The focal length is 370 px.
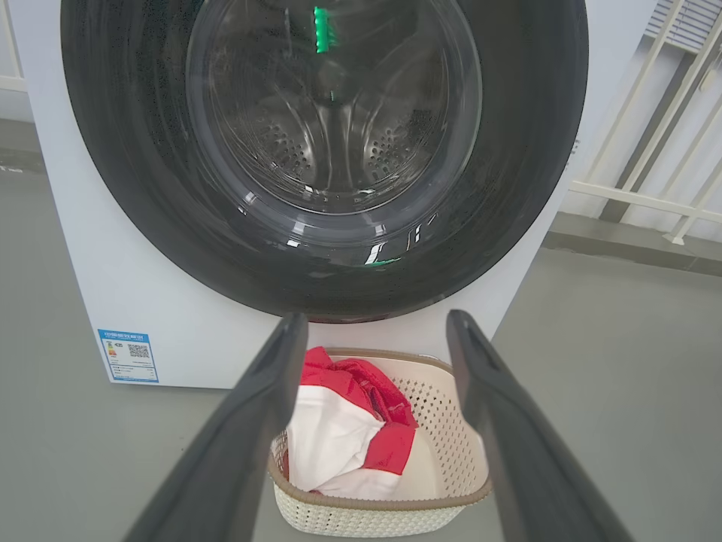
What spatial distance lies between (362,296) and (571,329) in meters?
0.82

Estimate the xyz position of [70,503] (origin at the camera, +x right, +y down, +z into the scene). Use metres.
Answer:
(-0.347, 0.277, 0.417)

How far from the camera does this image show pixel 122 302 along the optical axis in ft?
1.64

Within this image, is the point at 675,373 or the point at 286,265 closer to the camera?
the point at 286,265

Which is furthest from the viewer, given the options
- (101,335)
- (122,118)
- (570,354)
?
(570,354)

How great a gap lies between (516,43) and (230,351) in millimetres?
524

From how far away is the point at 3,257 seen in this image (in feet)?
2.29

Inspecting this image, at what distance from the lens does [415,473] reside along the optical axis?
55.0cm

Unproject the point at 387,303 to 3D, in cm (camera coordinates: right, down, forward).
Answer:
(3.7, 4.4, 48.1)

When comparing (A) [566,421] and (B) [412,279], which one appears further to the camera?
(A) [566,421]

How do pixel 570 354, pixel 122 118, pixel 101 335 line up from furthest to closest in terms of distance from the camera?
pixel 570 354 → pixel 101 335 → pixel 122 118

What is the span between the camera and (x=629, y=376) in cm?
90.0

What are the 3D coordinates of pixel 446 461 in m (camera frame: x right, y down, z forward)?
(0.136, 0.302, 0.554)

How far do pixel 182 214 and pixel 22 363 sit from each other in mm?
391

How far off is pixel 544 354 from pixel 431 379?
1.545 feet

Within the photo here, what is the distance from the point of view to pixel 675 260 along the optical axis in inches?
59.19

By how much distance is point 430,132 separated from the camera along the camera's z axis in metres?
0.43

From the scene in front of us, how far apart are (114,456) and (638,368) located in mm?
1184

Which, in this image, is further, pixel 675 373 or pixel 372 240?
pixel 675 373

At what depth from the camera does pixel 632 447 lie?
0.70m

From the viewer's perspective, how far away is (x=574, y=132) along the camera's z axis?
1.210ft

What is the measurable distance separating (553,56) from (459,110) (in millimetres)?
101

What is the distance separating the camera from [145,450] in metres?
0.49
